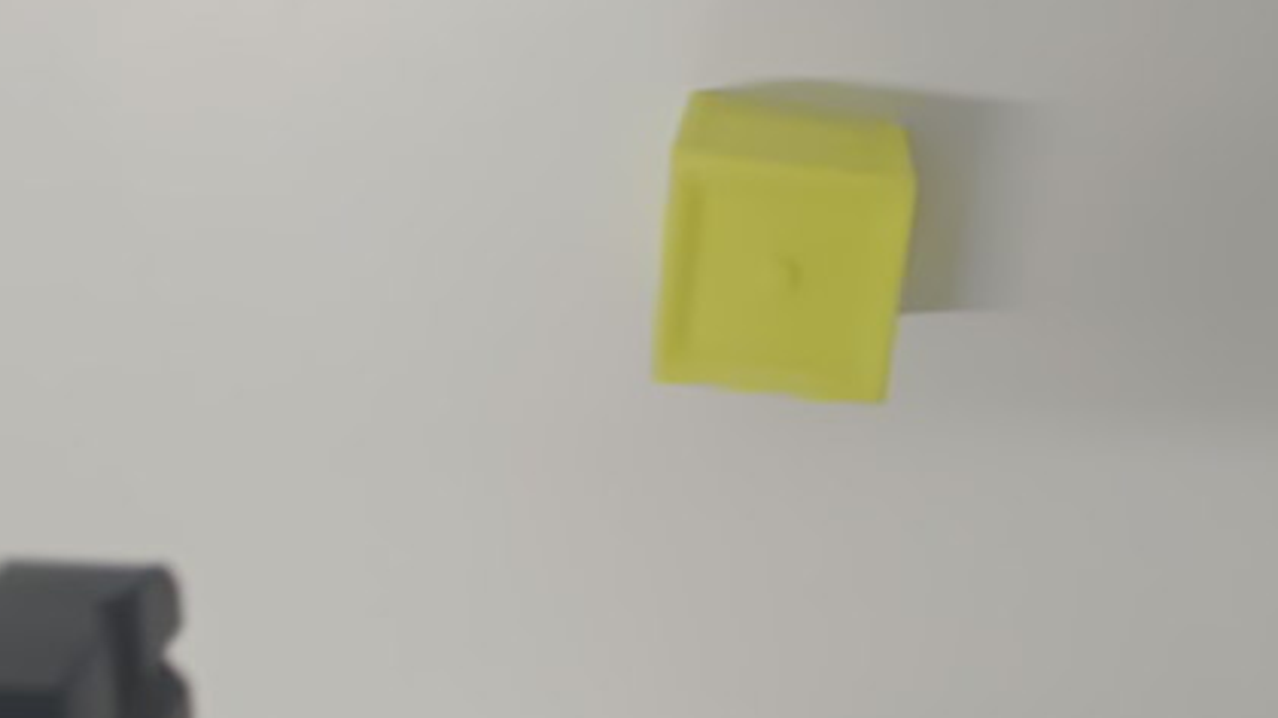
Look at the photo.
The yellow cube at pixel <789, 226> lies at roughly 33 centimeters from the camera.
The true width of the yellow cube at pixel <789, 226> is 5 centimeters.
